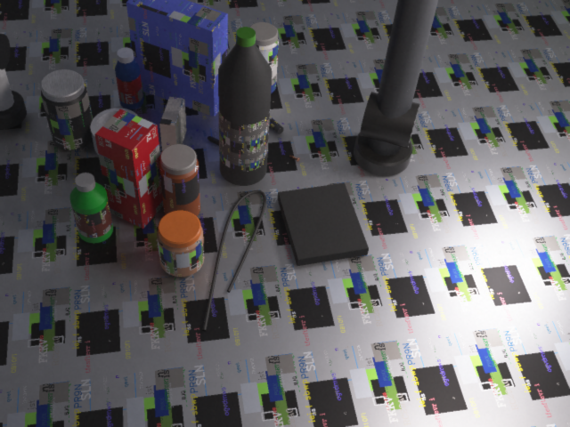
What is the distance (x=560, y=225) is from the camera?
137.9 centimetres

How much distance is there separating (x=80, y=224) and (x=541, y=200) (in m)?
0.827

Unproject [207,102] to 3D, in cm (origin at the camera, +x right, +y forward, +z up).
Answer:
(-15.1, 148.3, 21.5)

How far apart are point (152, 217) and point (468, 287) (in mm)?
554

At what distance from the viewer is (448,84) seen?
1.606 meters

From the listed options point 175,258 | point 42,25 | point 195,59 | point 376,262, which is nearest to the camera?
point 175,258

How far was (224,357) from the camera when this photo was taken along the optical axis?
3.855ft

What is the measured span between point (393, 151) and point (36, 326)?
0.691m

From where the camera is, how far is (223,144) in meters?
1.335

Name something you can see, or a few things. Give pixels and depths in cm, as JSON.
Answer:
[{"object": "jar", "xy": [180, 243], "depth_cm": 119.2}, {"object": "box", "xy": [131, 167], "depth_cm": 120.4}]

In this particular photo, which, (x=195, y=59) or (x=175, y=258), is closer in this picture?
(x=175, y=258)

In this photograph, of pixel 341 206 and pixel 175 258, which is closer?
pixel 175 258

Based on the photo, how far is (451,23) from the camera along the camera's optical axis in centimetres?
173.9

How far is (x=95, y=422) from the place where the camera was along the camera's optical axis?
109.8cm

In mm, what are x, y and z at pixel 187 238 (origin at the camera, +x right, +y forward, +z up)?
(-153, 1196, -40)

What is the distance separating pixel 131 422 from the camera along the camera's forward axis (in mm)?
1101

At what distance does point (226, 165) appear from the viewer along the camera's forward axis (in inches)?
53.88
